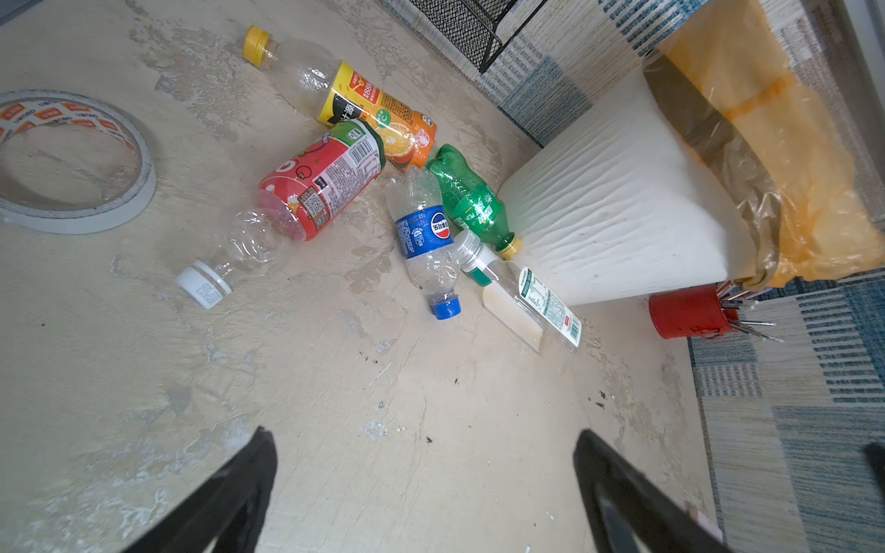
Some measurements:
From the camera's view, does putting your hand on the right side of the bottle at (318, 83) and pushing move the bottle at (318, 83) toward the tape roll? yes
When passing the bottle at (318, 83) over to the tape roll, does the object travel rightward in the photo? no
